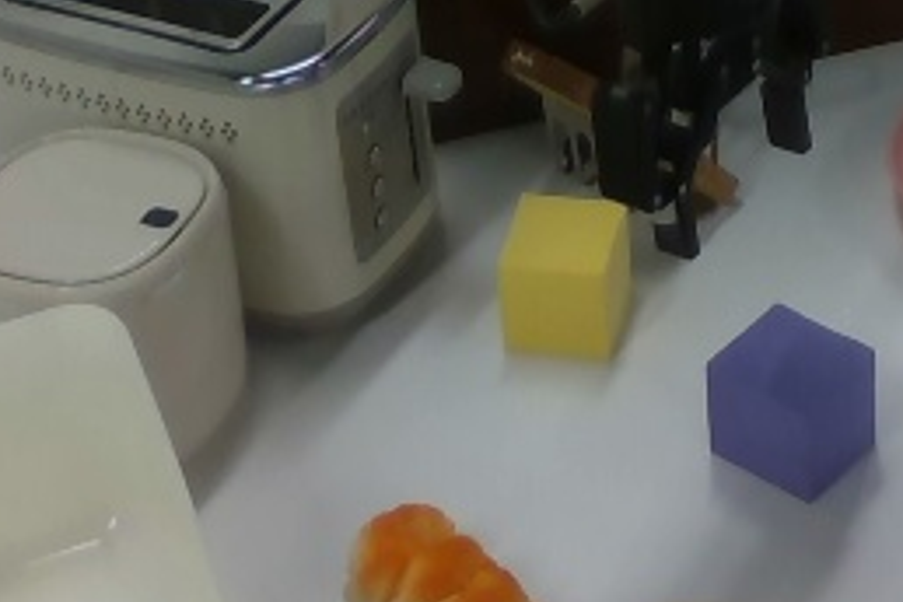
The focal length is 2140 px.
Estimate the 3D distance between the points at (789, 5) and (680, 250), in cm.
12.8
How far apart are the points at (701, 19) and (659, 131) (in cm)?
6.8
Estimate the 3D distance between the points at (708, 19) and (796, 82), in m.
0.108
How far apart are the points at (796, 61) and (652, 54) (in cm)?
9.8
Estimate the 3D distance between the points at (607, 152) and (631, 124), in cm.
2.5
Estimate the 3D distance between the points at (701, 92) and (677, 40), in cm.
3.6
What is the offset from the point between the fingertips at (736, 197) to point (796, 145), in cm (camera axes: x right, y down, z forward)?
3.1, -2.3, 1.9
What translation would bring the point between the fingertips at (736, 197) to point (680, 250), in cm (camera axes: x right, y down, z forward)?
-3.0, 2.0, -3.8
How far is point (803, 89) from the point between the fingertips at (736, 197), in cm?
6.0
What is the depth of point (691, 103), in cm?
94.6
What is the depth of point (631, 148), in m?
0.924
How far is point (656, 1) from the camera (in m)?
0.916
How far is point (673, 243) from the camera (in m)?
0.967
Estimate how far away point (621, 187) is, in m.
0.946
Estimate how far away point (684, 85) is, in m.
0.937
